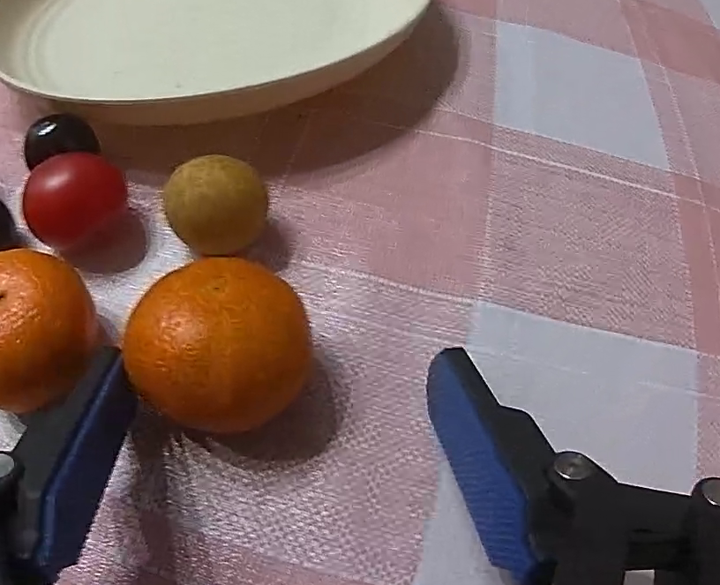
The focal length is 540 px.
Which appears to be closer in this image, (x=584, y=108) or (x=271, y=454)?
(x=271, y=454)

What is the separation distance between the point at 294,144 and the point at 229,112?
0.079 feet

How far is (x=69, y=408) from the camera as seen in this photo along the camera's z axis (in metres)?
0.082

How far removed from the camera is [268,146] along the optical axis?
16.4 cm

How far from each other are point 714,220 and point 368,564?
0.520ft

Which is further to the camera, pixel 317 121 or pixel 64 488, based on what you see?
pixel 317 121

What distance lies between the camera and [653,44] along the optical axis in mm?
220

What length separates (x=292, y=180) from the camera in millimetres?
157

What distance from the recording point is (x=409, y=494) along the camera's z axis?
4.45 inches

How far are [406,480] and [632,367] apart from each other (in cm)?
6.8

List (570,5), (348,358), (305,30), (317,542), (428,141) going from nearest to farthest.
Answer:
(317,542) < (348,358) < (428,141) < (305,30) < (570,5)

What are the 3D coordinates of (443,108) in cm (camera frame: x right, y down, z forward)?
(3.0, -6.3, 17.9)

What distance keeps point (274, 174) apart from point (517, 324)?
0.082 metres

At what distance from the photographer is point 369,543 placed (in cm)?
10.6

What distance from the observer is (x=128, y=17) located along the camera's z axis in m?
0.195

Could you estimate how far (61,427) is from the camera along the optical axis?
0.077m

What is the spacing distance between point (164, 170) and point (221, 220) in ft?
0.150

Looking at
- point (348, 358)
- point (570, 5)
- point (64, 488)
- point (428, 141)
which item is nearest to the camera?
point (64, 488)

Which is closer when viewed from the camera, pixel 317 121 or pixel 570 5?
pixel 317 121

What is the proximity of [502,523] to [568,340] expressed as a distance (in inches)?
2.70

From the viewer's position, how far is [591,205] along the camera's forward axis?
6.33 inches

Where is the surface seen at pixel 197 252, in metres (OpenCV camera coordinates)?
(-0.041, -0.010, 0.132)

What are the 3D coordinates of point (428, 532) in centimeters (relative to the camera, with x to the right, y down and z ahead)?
(1.6, 5.2, 10.9)
